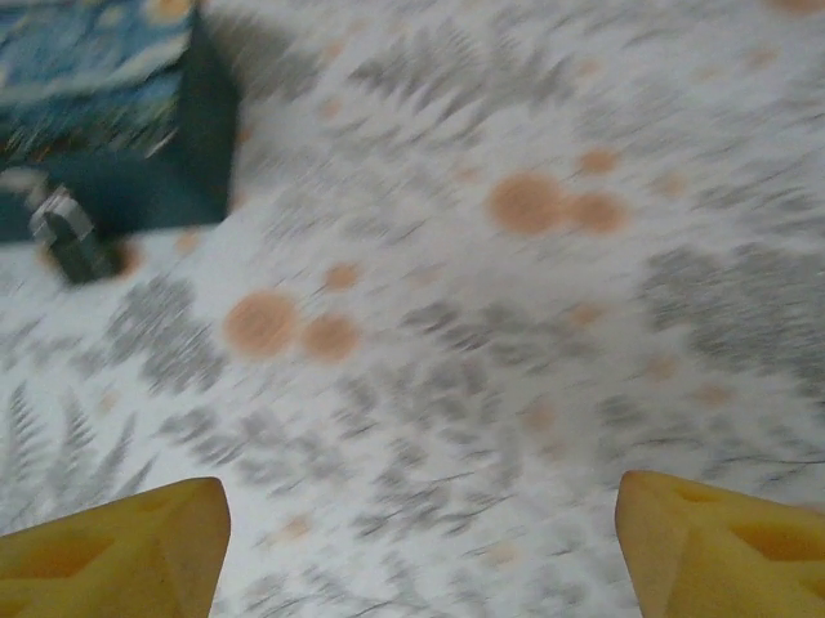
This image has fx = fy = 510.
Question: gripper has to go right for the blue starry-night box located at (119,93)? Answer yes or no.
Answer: No.

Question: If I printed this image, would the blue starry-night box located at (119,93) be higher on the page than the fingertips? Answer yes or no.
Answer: Yes.

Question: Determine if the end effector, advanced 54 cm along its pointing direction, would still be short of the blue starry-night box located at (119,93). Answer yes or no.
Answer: No.

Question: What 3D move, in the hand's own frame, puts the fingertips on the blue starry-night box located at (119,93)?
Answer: Left: 15.8 cm / up: 6.4 cm / forward: 22.1 cm.

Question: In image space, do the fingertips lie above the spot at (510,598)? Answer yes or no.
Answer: Yes.

